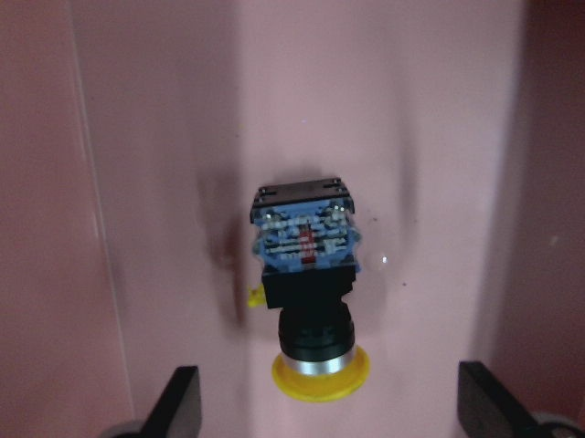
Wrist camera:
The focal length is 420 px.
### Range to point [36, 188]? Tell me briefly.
The camera is separated from point [36, 188] by 13.1 centimetres.

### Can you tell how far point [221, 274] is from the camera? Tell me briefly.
From where the picture was taken, point [221, 274] is about 17.5 centimetres away.

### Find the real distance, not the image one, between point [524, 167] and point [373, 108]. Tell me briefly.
The direct distance between point [524, 167] and point [373, 108] works out to 6.4 centimetres.

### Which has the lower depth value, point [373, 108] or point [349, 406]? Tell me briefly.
Of the two, point [373, 108] and point [349, 406], the one nearest the camera is point [373, 108].

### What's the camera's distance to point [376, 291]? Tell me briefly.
From the lens, point [376, 291] is about 18.1 centimetres away.

